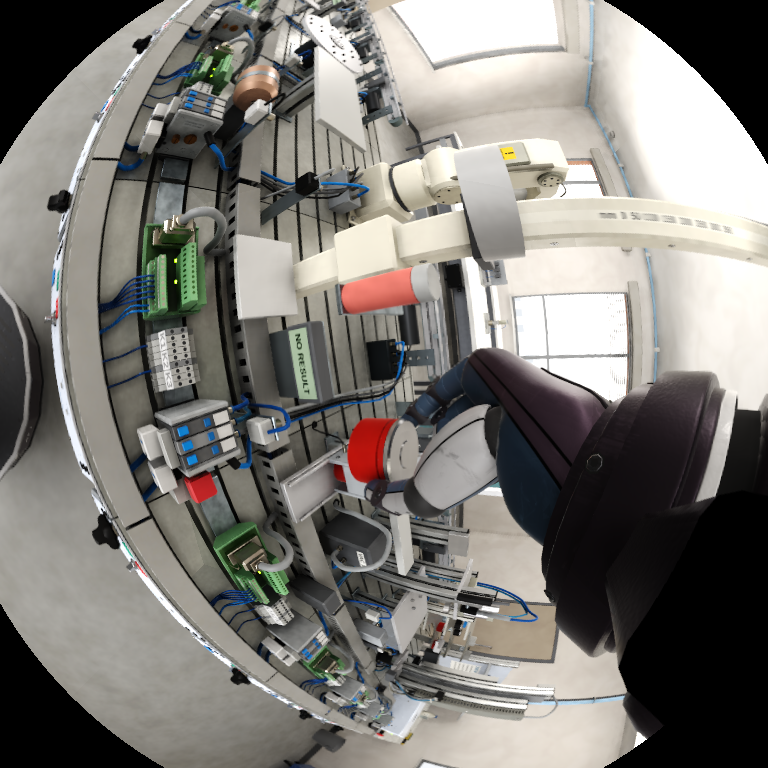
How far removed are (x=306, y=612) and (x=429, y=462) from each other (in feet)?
1.621

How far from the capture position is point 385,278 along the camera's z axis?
148 millimetres

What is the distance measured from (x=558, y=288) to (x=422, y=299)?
3896 mm

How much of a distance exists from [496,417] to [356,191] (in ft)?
1.712

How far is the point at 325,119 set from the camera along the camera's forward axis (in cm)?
21.7

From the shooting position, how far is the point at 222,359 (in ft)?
0.897

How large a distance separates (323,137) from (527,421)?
25.85 inches

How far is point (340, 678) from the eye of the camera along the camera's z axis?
0.320 meters

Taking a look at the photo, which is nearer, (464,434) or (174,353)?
(464,434)

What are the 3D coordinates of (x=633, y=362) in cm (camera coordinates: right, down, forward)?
(344.7, -29.7, 253.0)

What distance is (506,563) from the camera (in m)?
3.432

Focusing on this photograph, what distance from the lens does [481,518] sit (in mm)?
4303

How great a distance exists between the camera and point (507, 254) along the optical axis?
0.457ft

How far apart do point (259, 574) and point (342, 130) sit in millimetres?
610

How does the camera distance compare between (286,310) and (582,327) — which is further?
(582,327)

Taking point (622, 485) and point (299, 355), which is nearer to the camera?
point (622, 485)

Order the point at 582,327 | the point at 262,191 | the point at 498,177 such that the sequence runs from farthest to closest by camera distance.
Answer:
the point at 582,327, the point at 262,191, the point at 498,177

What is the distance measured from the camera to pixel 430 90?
83.27 inches

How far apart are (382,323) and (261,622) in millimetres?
642

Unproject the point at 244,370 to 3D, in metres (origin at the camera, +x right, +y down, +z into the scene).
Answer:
(-0.163, -0.016, 0.282)

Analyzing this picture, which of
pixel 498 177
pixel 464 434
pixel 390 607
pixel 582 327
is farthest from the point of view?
pixel 582 327

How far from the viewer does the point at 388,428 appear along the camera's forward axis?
0.455 ft

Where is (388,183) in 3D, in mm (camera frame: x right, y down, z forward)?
(9, -407, 435)
